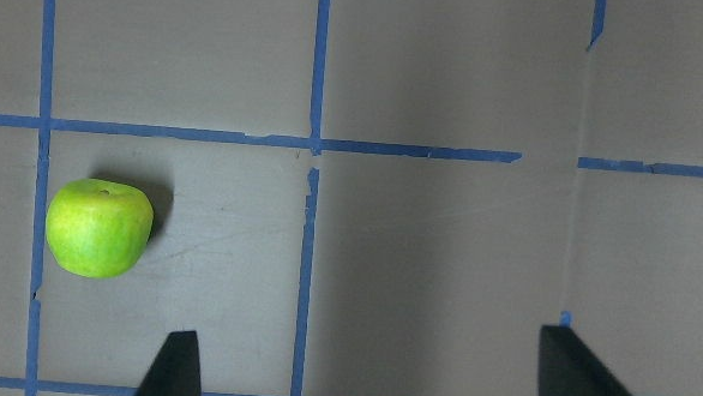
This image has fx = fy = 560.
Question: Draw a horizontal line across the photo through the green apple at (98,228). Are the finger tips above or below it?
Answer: below

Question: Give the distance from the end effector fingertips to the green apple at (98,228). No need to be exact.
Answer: 33 centimetres

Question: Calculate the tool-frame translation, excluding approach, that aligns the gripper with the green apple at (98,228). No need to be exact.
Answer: left: 19 centimetres, down: 4 centimetres

